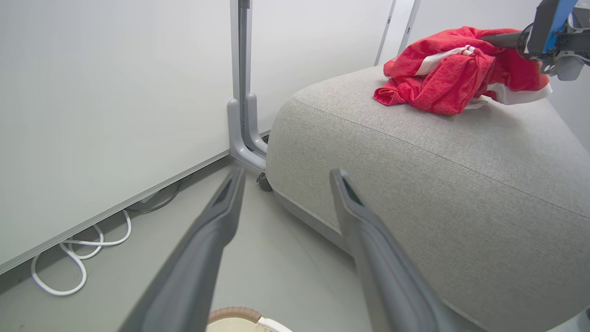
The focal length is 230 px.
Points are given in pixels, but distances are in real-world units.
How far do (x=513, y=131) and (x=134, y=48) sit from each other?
26.08 inches

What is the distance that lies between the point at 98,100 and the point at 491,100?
29.48 inches

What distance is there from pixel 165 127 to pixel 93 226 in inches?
11.71

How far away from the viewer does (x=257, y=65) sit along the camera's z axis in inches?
26.65

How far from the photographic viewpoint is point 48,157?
1.196ft

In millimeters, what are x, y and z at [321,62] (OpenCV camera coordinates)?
(113, -407, 952)

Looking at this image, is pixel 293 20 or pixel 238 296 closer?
pixel 238 296

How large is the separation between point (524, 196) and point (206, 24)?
2.083 ft

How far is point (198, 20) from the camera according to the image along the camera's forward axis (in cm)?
48.0

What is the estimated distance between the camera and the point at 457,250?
30.5cm

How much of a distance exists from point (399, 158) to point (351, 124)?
0.093 m

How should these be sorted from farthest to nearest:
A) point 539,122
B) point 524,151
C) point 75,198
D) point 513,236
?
point 75,198, point 539,122, point 524,151, point 513,236

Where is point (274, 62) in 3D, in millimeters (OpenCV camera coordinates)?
(-63, -314, 728)

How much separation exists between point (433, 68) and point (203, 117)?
1.722ft

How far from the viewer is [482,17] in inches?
40.14

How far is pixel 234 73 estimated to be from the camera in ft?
2.035

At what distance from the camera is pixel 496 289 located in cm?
28.8

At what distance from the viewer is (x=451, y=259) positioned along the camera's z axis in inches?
12.38

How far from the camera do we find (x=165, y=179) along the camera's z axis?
57.8 cm

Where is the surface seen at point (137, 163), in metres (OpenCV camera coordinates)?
(-0.354, 0.010, 0.501)

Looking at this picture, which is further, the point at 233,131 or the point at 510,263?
the point at 233,131

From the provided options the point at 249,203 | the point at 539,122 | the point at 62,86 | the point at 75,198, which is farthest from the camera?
the point at 249,203

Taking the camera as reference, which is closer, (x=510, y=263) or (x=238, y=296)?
(x=510, y=263)
